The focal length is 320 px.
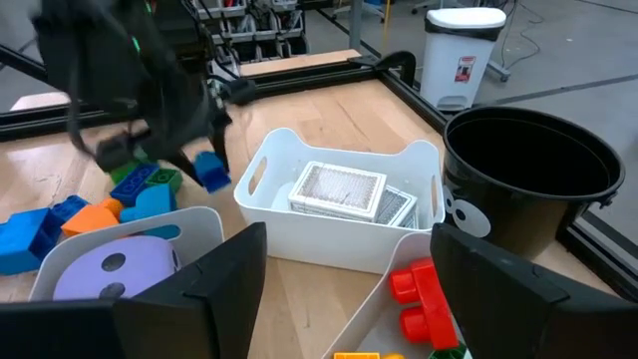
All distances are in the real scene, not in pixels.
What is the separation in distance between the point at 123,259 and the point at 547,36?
4.24 meters

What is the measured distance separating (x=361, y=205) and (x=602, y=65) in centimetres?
354.4

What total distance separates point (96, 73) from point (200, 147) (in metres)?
0.28

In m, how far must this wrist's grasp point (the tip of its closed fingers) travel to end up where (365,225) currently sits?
0.17

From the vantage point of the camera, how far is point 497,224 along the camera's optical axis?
0.927 feet

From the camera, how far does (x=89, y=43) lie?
0.22 meters

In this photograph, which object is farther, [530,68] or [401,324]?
[530,68]

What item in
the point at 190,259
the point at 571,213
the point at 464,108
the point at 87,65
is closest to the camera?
the point at 87,65

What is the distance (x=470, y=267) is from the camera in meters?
0.08

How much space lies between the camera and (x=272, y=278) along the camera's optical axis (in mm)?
325

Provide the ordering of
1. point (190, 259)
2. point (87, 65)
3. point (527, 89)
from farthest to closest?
point (527, 89) > point (190, 259) > point (87, 65)

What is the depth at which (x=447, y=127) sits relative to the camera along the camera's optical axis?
0.32m

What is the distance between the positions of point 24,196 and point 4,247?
140mm

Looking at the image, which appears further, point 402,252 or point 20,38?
point 20,38

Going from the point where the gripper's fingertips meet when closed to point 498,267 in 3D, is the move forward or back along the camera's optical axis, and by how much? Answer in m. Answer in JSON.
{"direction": "back", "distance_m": 0.037}

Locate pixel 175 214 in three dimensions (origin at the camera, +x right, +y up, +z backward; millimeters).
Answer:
(-128, -29, -283)

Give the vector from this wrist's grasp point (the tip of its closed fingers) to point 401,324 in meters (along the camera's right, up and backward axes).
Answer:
(0.053, -0.094, -0.144)

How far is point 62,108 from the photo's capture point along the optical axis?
0.57 m

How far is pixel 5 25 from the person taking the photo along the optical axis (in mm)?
3008

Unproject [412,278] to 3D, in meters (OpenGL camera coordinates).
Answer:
(0.071, -0.076, -0.250)

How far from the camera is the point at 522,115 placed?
338 mm

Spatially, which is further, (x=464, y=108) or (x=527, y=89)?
(x=527, y=89)

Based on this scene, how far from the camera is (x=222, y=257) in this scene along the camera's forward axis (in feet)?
0.26

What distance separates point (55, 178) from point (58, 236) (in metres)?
0.14

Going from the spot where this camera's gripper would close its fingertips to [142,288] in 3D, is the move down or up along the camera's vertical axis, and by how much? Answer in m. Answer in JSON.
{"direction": "down", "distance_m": 0.058}

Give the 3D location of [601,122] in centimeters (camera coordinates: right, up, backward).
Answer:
(183.3, 38.8, -208.3)

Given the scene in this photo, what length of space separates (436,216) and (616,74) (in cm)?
338.3
